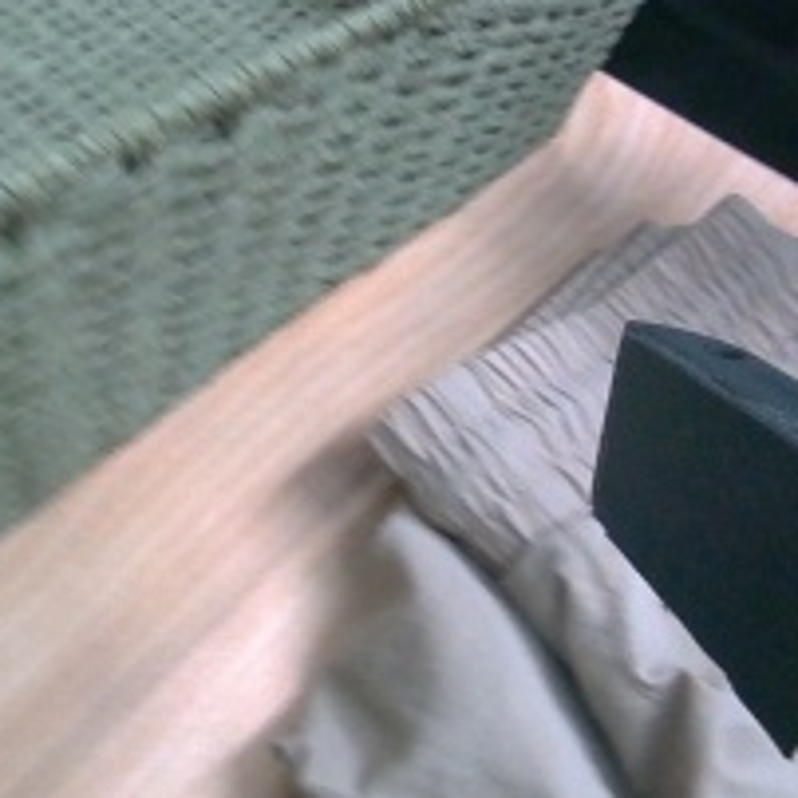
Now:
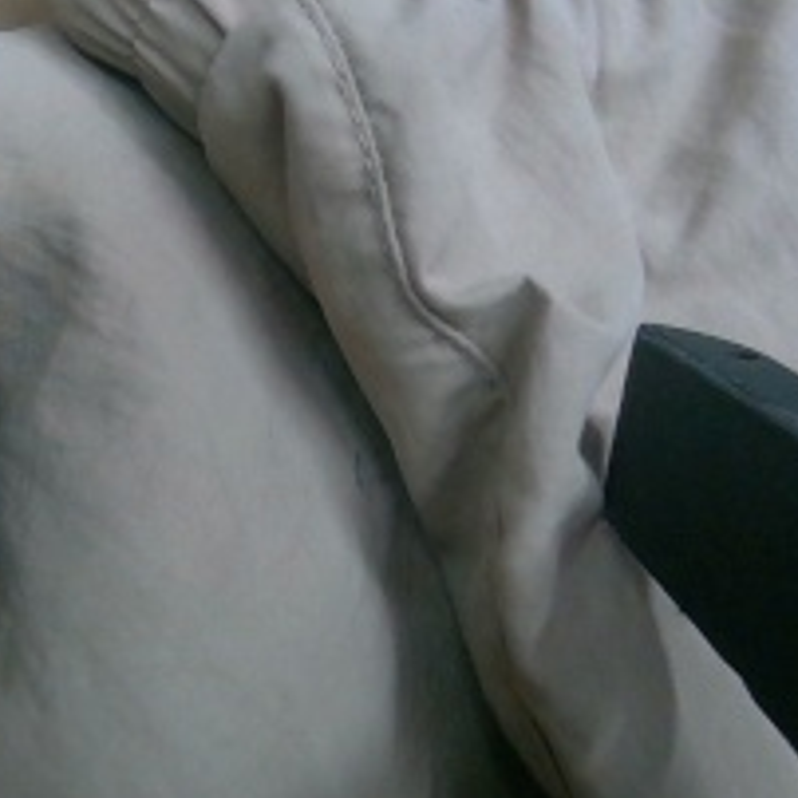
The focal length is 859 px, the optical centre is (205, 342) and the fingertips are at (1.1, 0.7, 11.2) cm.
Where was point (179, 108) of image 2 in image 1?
[492, 558]
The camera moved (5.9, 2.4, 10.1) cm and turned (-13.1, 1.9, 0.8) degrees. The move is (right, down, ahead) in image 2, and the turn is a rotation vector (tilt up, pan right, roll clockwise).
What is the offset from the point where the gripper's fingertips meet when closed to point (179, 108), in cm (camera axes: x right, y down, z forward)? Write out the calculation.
Match in image 1: (492, 558)
Lens distortion: small
Without the rotation = (492, 558) rotated by (13.1, -1.9, -0.8) degrees = (454, 352)
Shift in x = 454 − 179 = 275 px
Pixels from centre = 454 − 205 = 249 px
Depth = (focal length × move right − pixels from centre × move ahead) ÷ shift = (859 × 5.9 − 249 × 10.1) ÷ 275 = (5068.1 − 2514.9) ÷ 275 = 2553.2 ÷ 275 = 9.3 cm
Right of the camera = (x − centre x) × depth ÷ focal length = (179 − 205) × 9.3 ÷ 859 = -0.3 cm
Down from the camera = (y − centre y) × depth ÷ focal length = (108 − 342) × 9.3 ÷ 859 = -2.5 cm
From the fingertips = (right, down, depth) − fingertips = (-0.3, -2.5, 9.3) − (1.1, 0.7, 11.2) = (-1.4, -3.2, -1.9) cm
Between the fingers? no
